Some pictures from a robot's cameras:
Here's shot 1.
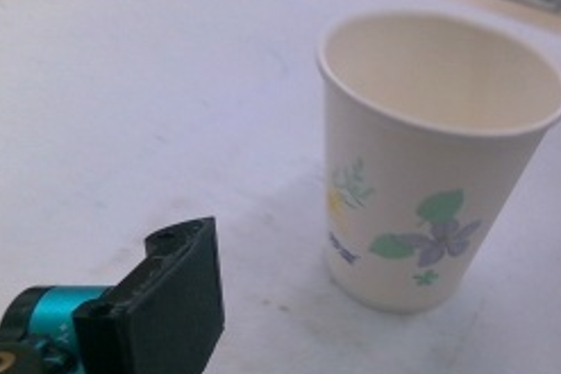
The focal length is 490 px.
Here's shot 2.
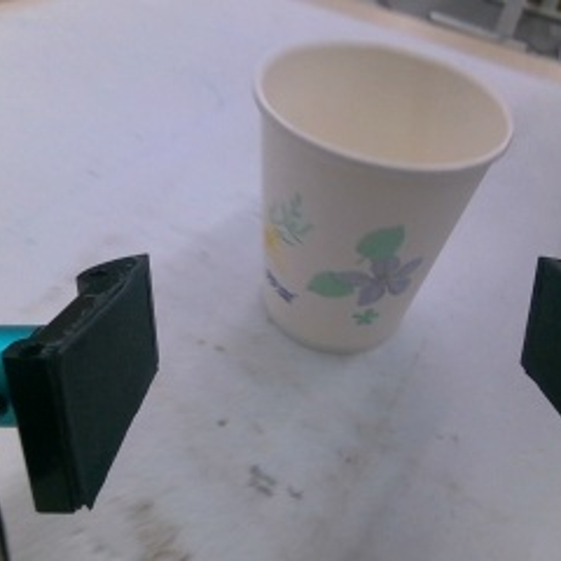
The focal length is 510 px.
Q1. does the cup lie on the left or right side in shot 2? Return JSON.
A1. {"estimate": "right"}

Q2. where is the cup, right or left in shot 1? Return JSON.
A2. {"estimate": "right"}

